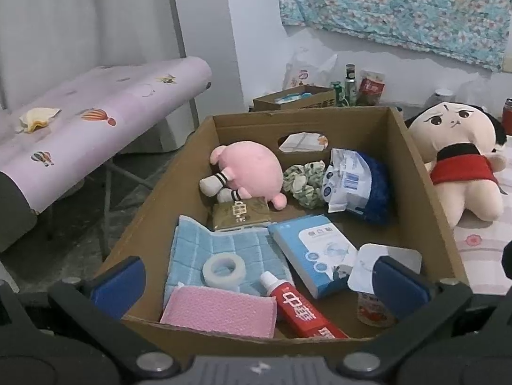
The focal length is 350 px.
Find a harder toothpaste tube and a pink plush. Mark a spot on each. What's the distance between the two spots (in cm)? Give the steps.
Harder toothpaste tube: pixel (304, 318), depth ~ 30.8 cm
Pink plush: pixel (249, 167), depth ~ 49.1 cm
Difference in the image plane ~ 15.5 cm
Depth difference = 49.1 - 30.8 = 18.3 cm
Distance = sqrt(difference in the image plane**2 + depth difference**2) = sqrt(15.5**2 + 18.3**2) = 24.0 cm
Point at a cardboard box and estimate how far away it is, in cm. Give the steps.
Pixel: (322, 97)
Edge pixels: (254, 100), (335, 95)
Apparent span = sqrt((335 - 254)**2 + (100 - 95)**2) = 81 px
Actual span ~ 37.8 cm
Distance from the camera = focal length * actual span / apparent span = 350 * 37.8 / 81 = 163.3 cm
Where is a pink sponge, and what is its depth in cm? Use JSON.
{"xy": [199, 308], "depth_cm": 31.7}
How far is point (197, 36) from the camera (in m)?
1.519
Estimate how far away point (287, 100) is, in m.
1.479
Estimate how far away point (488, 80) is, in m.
1.545
